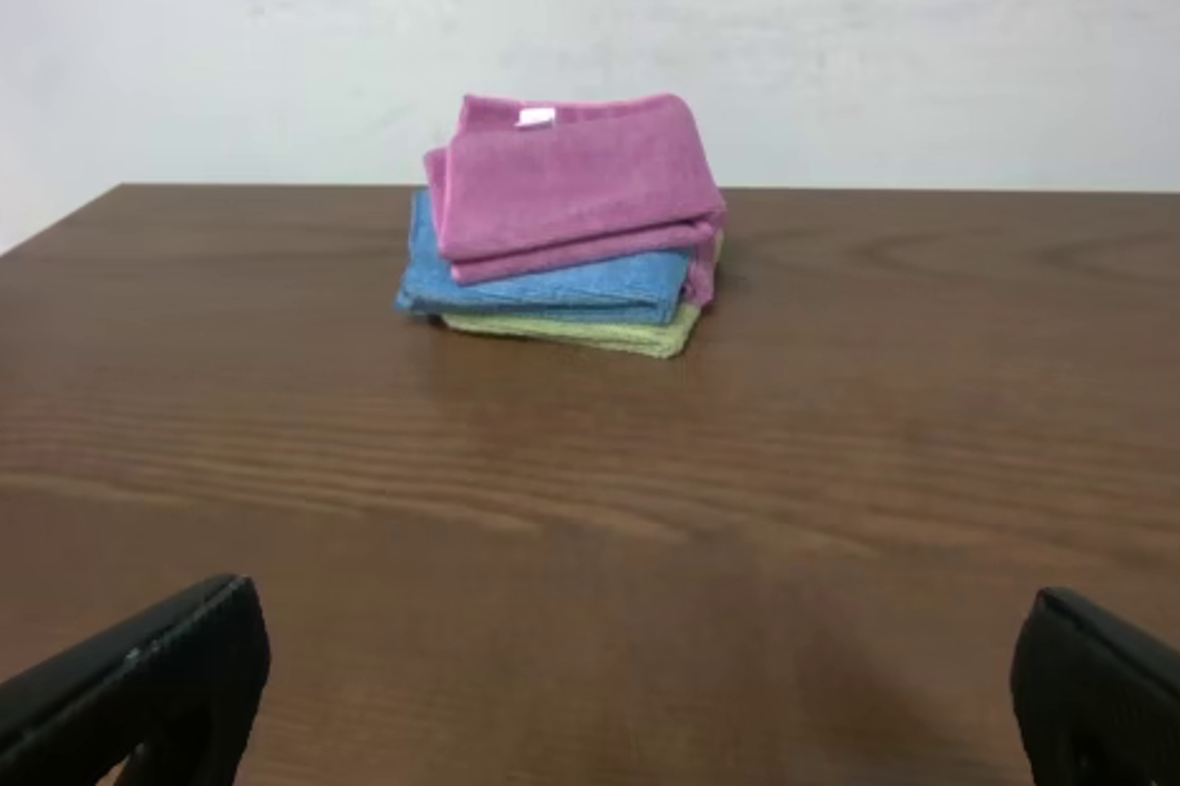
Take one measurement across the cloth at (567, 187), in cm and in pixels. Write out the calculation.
Actual size ≈ 15.2 cm
Endpoints: (430, 175), (722, 202)
Apparent size = √((722 − 430)² + (202 − 175)²) = 293 px
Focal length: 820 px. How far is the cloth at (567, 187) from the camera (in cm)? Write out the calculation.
Depth = focal length × actual size ÷ apparent size = 820 × 15.2 ÷ 293 = 42.5 cm
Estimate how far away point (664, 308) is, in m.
0.413
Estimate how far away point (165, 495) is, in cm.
36.6
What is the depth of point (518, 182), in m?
0.420
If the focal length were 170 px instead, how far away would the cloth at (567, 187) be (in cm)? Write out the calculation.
Depth = focal length × actual size ÷ apparent size = 170 × 15.2 ÷ 293 = 8.8 cm
